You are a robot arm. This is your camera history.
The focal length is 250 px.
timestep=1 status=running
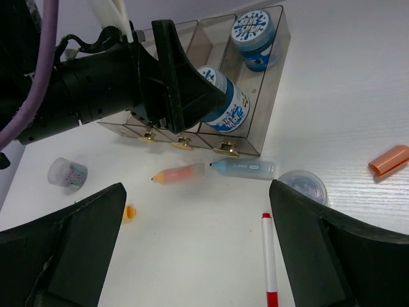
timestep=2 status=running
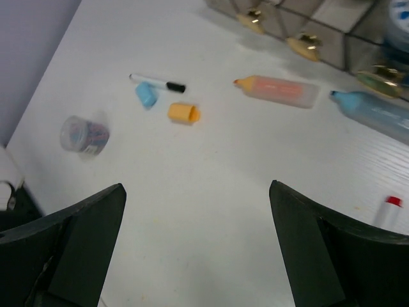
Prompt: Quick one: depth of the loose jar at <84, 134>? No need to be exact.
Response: 402 mm.

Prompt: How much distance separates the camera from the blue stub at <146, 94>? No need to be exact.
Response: It's about 387 mm away.

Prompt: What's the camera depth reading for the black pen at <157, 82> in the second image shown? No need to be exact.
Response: Approximately 393 mm.

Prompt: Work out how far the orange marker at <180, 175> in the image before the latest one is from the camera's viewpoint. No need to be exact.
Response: Close to 415 mm.

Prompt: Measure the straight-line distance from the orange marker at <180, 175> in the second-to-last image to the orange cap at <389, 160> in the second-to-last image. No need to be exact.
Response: They're about 283 mm apart.

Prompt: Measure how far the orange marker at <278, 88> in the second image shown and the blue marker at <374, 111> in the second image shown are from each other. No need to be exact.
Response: About 98 mm apart.

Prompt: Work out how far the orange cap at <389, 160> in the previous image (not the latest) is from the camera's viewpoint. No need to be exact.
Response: Its depth is about 273 mm.

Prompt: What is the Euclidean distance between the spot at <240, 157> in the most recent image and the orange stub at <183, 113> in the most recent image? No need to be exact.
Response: Roughly 100 mm.

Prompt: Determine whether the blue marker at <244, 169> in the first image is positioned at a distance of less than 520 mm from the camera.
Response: Yes.

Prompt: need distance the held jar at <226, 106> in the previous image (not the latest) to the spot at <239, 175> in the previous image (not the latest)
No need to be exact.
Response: roughly 112 mm

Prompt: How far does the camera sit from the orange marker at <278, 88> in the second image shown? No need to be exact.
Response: Roughly 285 mm.

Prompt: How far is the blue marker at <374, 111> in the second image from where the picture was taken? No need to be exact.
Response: Roughly 230 mm.

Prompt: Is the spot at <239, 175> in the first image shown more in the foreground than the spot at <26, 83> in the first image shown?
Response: No.

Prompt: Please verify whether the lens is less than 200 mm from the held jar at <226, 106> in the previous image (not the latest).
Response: No.

